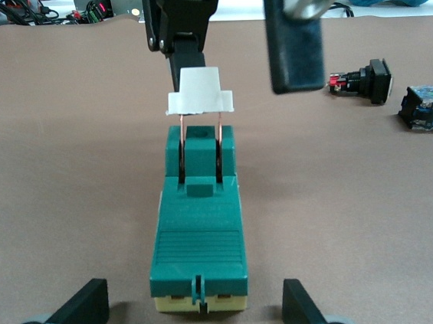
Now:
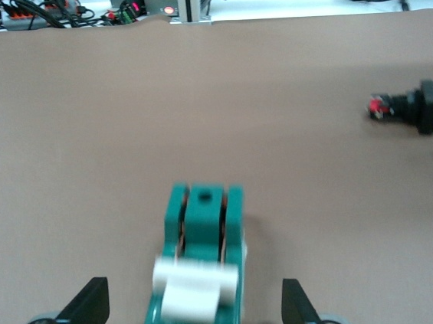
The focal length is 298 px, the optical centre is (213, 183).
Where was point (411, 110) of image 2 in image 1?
[363, 81]
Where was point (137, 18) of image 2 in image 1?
[104, 19]
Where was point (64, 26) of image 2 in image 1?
[28, 24]
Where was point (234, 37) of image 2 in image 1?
hidden
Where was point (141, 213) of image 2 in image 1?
[133, 170]
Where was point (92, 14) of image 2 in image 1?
[56, 14]
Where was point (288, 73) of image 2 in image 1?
[255, 61]
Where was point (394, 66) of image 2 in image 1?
[346, 55]
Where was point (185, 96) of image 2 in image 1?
[162, 79]
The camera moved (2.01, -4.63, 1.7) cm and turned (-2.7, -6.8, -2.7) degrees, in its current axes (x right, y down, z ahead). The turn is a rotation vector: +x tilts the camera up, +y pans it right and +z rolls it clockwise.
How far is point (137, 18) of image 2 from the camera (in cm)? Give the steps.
In image 1: (104, 19)
Lens distortion: small
Corrected for the turn = (104, 19) rotated by (2.7, 6.8, 2.7) degrees = (148, 2)
Shift in y = 2 - 18 = -16 px
Pixels from centre = 2 - 183 = -181 px
Depth = (focal length * move down - pixels from centre * move ahead) / shift = (298 * (-4.63) - (-181) * 1.7) / (-16) = (-1379.74 - (-307.7)) / (-16) = -1072.04 / (-16) = 67.0 cm
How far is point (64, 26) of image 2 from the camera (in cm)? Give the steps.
In image 1: (28, 24)
Lens distortion: small
Corrected for the turn = (28, 24) rotated by (2.7, 6.8, 2.7) degrees = (77, 9)
Shift in y = 9 - 26 = -17 px
Pixels from centre = 9 - 183 = -174 px
Depth = (focal length * move down - pixels from centre * move ahead) / shift = (298 * (-4.63) - (-174) * 1.7) / (-17) = (-1379.74 - (-295.8)) / (-17) = -1083.94 / (-17) = 63.8 cm
